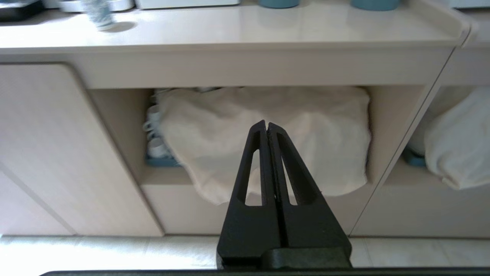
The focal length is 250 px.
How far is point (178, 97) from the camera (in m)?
0.85
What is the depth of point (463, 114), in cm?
72.6
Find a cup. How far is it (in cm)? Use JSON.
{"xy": [159, 151], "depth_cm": 87.9}
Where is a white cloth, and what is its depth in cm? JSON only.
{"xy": [456, 141], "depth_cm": 78.5}
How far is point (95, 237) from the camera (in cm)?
113.3
